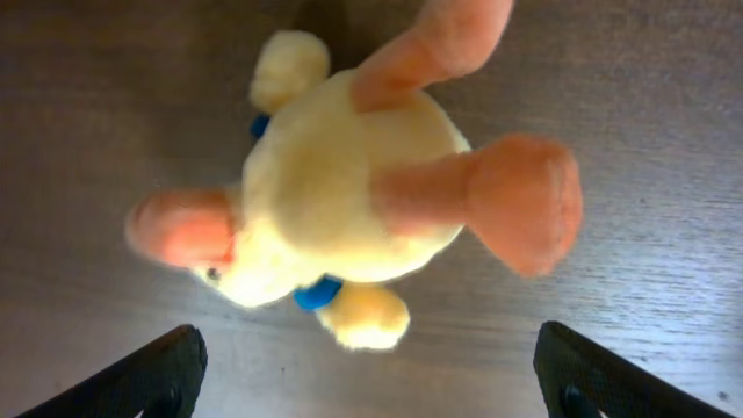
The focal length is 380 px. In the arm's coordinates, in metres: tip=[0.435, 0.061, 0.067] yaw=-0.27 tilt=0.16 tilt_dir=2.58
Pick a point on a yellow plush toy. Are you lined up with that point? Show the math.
Yellow plush toy: pixel (360, 195)
Spot straight below the gripper: (401, 212)
Offset right in the picture ≈ -0.005 m
Offset up in the picture ≈ 0.034 m
Picture right, in the arm's axes = (cos(yaw), sin(yaw)) = (cos(-0.27), sin(-0.27)) = (0.964, -0.267)
Picture up, in the arm's axes = (-sin(yaw), cos(yaw)) = (0.267, 0.964)
Move = offset right * picture right + offset up * picture up = -0.005 * (0.964, -0.267) + 0.034 * (0.267, 0.964) = (0.004, 0.034) m
New position = tip + move = (0.435, 0.061) + (0.004, 0.034) = (0.439, 0.095) m
Length of the move = sqrt(0.004^2 + 0.034^2) = 0.034 m
Lined up (within 0.02 m)? 0.034 >= 0.02, so no
